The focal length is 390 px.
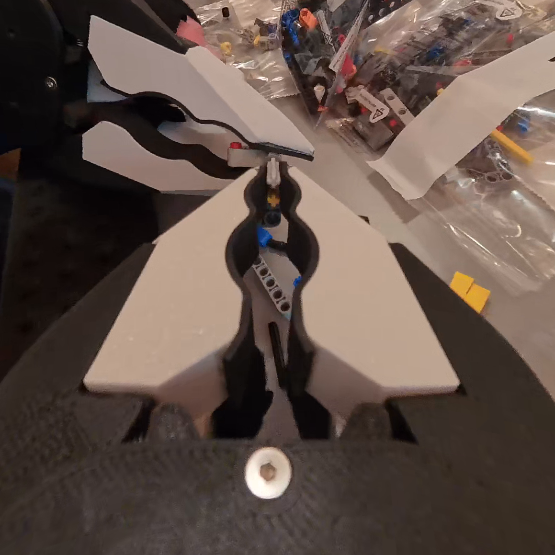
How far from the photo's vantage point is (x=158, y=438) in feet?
0.202

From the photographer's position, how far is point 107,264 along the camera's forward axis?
8.61 inches

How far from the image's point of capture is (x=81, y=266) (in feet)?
0.729

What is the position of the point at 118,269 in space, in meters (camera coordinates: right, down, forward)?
(-0.036, -0.004, 0.087)

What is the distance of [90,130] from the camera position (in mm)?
164

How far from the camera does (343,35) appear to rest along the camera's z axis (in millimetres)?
243

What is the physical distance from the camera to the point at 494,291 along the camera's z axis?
7.37 inches

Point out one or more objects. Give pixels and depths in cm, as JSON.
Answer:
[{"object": "grey axle", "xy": [273, 169], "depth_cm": 12.5}]

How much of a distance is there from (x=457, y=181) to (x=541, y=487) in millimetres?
189

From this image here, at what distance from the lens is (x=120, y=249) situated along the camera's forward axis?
0.222 meters

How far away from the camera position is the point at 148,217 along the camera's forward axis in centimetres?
24.0

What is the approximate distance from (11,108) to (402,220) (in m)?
0.203

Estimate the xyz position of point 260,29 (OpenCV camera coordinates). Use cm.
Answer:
(-1.7, -23.3, 31.7)
